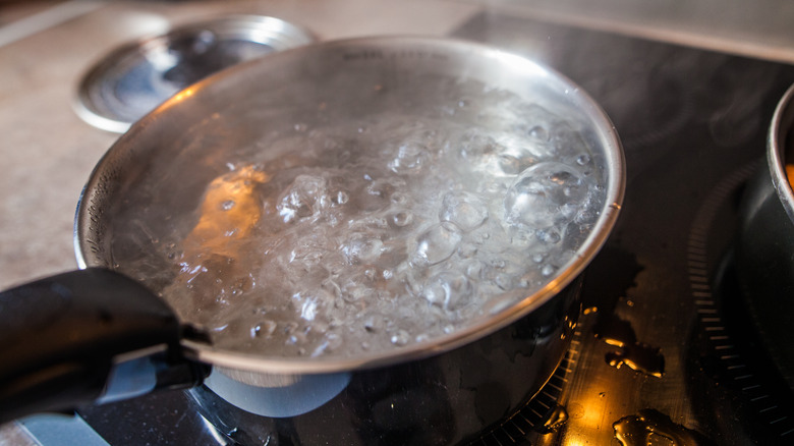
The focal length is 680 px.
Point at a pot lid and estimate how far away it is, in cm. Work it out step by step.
Pixel: (174, 64)
Endpoints: (74, 105), (300, 28)
Size in the image = sqrt((300 - 74)^2 + (105 - 28)^2) = 239 px
Actual size: about 17.1 cm
Distance = focal length * actual size / size in the image = 680 * 17.1 / 239 = 48.7 cm
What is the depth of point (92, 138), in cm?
42.5
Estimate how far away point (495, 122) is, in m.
0.311
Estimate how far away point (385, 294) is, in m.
0.237
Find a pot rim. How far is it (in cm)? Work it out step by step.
Pixel: (441, 341)
Endpoints: (78, 264), (624, 178)
Size in the image = sqrt((624 - 78)^2 + (264 - 178)^2) = 553 px
Actual size: about 16.3 cm
Distance = focal length * actual size / size in the image = 680 * 16.3 / 553 = 20.0 cm
